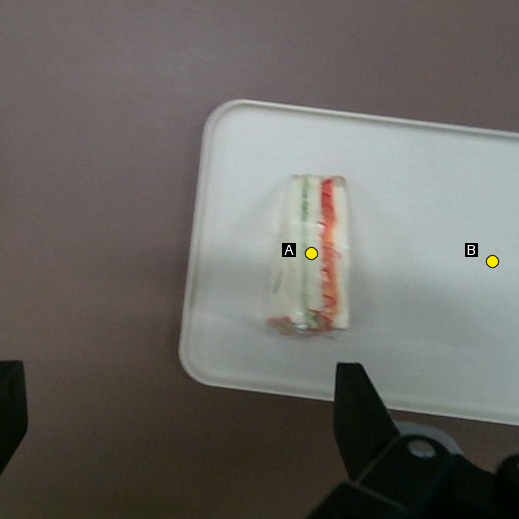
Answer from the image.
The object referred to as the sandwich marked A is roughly 13.5 centimeters long.
